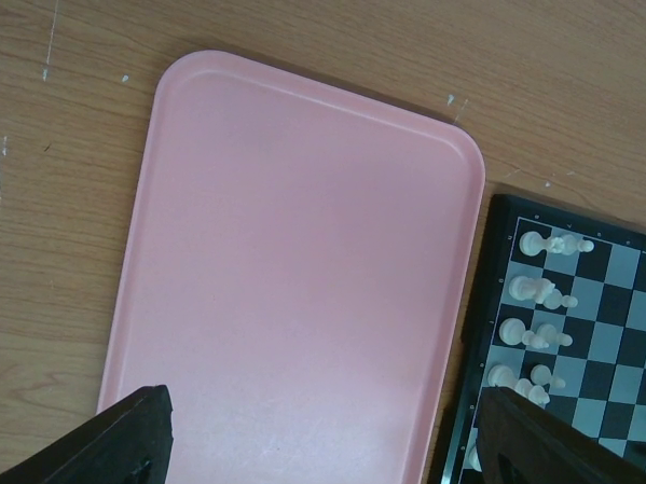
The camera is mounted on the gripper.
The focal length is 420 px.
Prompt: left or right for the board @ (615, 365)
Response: right

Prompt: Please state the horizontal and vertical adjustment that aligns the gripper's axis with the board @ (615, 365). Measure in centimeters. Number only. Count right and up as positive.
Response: 24.0, -15.3

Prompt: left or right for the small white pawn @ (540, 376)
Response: right

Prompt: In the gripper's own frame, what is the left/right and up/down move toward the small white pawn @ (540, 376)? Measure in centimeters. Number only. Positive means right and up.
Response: 16.5, -14.3

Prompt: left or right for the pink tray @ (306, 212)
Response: left

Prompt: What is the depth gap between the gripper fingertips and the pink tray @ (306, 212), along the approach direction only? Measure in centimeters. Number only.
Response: 18.9

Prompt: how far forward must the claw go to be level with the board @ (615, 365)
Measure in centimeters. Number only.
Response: 20.7

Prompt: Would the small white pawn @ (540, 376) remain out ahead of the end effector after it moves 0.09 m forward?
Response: yep

